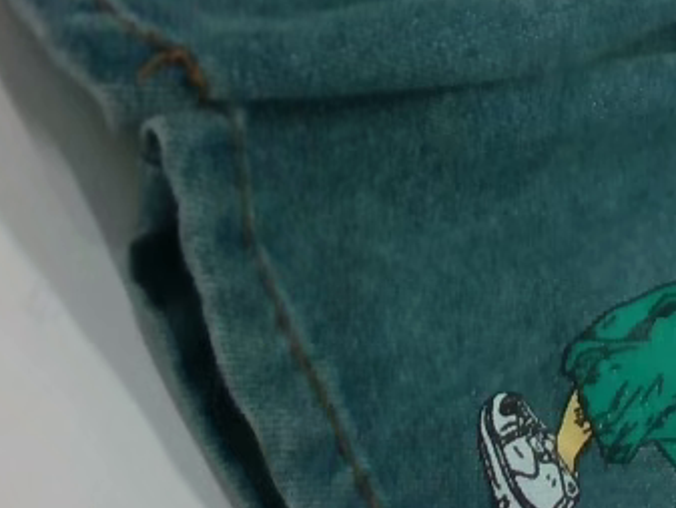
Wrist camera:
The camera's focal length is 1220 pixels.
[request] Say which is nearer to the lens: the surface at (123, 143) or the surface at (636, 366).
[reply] The surface at (123, 143).
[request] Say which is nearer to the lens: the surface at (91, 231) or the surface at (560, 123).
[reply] The surface at (91, 231).
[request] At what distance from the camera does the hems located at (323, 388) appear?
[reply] Around 18.8 cm.
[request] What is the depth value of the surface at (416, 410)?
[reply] Around 19.8 cm.
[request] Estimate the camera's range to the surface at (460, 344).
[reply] Around 20.7 cm.
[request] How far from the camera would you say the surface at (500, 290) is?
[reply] Around 21.6 cm.
